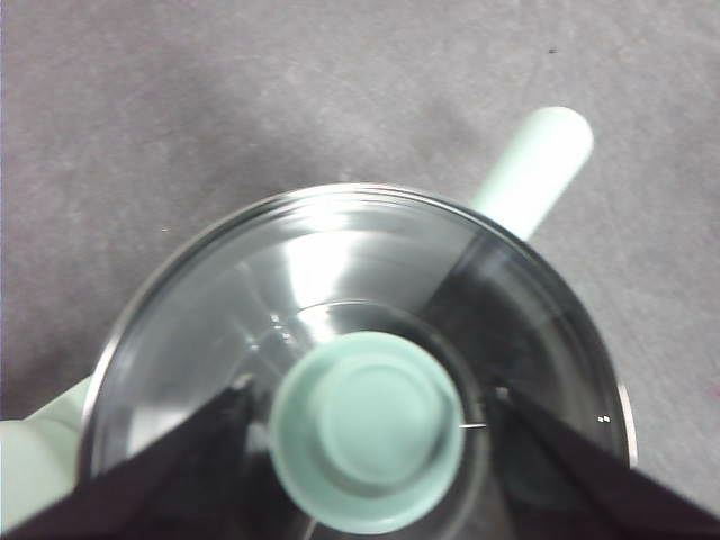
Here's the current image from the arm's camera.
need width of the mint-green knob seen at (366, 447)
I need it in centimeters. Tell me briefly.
Just about 4.7 cm.

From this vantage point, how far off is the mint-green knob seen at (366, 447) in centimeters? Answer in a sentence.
I'd estimate 11.3 cm.

